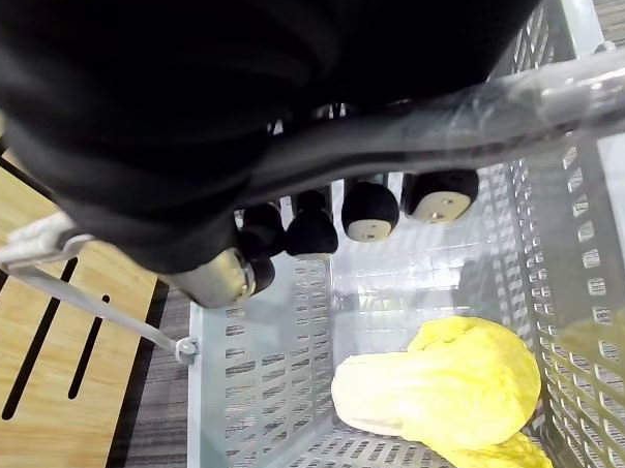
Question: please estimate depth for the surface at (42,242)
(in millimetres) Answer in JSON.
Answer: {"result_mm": 99}

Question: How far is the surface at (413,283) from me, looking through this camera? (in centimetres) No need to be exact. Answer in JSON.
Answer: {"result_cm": 34}

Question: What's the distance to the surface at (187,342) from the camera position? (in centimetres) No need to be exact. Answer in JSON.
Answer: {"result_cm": 21}

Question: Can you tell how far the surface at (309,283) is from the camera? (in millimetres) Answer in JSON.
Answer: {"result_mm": 328}

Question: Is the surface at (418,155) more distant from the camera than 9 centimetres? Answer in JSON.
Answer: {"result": false}

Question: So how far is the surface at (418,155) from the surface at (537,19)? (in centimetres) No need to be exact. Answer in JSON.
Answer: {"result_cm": 16}

